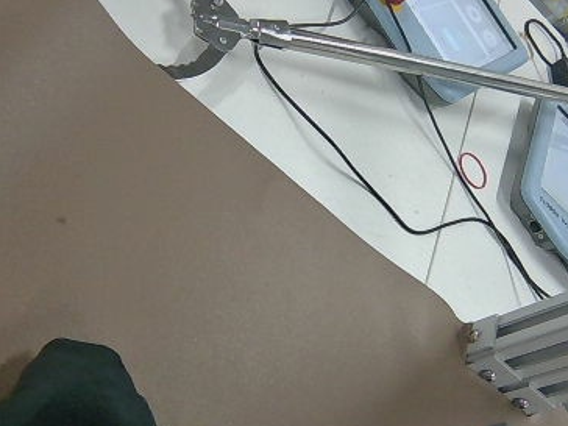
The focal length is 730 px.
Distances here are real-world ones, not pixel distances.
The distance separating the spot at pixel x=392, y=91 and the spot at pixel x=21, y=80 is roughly 45 centimeters.
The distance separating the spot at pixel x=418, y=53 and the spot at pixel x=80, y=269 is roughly 50 centimeters.
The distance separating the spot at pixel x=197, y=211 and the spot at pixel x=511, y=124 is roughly 57 centimeters.
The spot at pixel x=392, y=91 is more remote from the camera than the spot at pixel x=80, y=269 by 40 centimeters.
